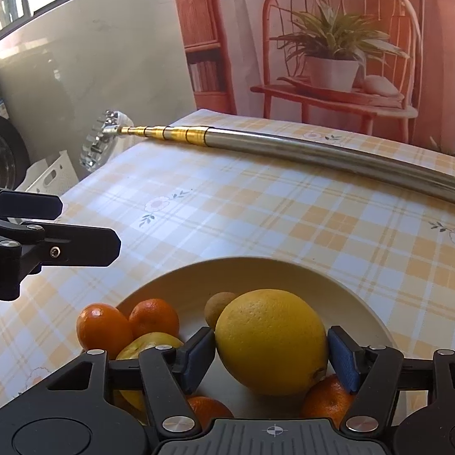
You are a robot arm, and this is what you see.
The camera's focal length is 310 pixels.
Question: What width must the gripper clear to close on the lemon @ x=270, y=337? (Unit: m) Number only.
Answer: 0.045

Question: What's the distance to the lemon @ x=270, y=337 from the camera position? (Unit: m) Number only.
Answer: 0.116

